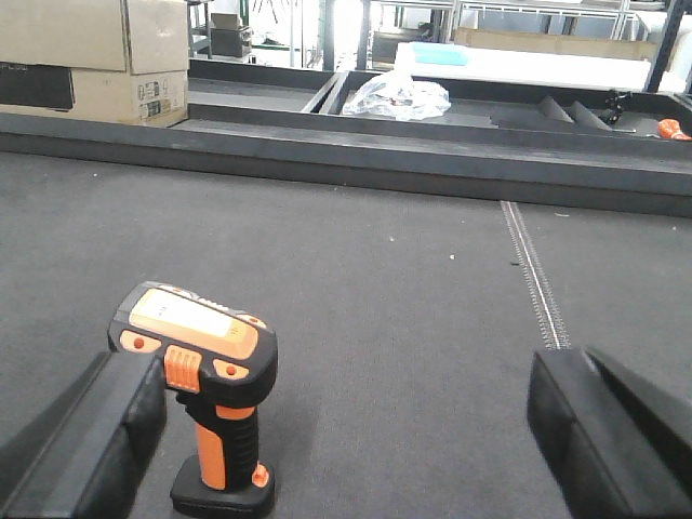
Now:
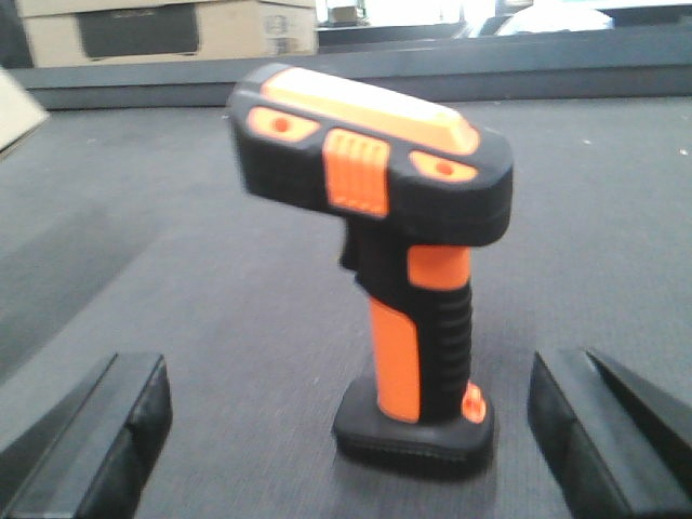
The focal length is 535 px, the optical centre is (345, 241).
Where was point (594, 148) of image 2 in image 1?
[395, 246]
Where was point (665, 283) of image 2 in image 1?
[408, 373]
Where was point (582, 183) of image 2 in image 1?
[379, 280]
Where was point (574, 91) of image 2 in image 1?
[393, 187]
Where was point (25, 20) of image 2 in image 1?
out of view
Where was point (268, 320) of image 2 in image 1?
hidden
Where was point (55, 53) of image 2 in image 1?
out of view
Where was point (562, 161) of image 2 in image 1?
[370, 257]
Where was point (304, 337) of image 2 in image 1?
hidden
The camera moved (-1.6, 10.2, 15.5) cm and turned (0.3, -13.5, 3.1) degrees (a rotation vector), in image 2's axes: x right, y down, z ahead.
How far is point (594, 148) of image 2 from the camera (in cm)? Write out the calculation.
Same point in image 1: (395, 246)
Lens distortion: small
Corrected for the turn = (395, 246) rotated by (-0.3, 13.5, -3.1) degrees = (528, 243)
Disparity in y = 243 − 148 = 95 px
Pixels from centre = 243 − 241 = 2 px
Depth = (focal length × move down − pixels from centre × move ahead) / disparity = (535 × 10.2 − 2 × 15.5) / 95 = (5457 − 31) / 95 = 5426 / 95 = 57.1 cm
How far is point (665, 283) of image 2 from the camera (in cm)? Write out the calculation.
Same point in image 1: (408, 373)
Lens distortion: small
Corrected for the turn = (408, 373) rotated by (-0.3, 13.5, -3.1) degrees = (550, 377)
Disparity in x = 550 − 665 = -115 px
Pixels from centre = 550 − 345 = 205 px
Depth = (focal length × move right − pixels from centre × move ahead) / disparity = (535 × (-1.6) − 205 × 15.5) / (-115) = (-856 − 3177.5) / (-115) = -4033.5 / (-115) = 35.1 cm
